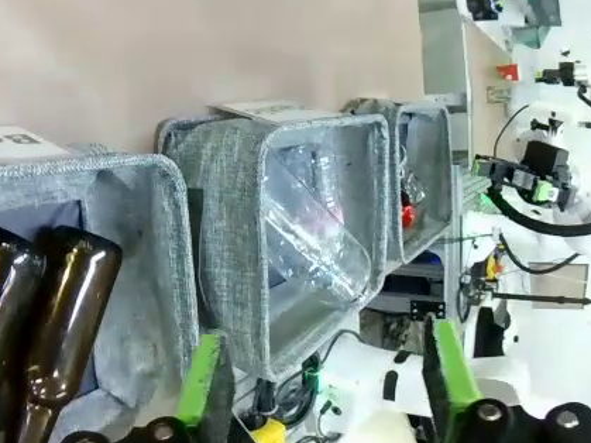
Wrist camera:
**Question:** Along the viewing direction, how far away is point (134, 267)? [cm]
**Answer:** It's 37.7 cm away.

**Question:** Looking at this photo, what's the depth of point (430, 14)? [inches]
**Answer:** Approximately 71.3 in.

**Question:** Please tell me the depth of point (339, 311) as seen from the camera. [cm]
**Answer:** Somewhere near 56.5 cm.

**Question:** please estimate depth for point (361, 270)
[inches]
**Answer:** The camera is 25.8 in from point (361, 270).

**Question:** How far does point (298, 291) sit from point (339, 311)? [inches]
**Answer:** Just about 2.6 in.

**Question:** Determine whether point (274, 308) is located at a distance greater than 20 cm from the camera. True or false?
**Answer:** true

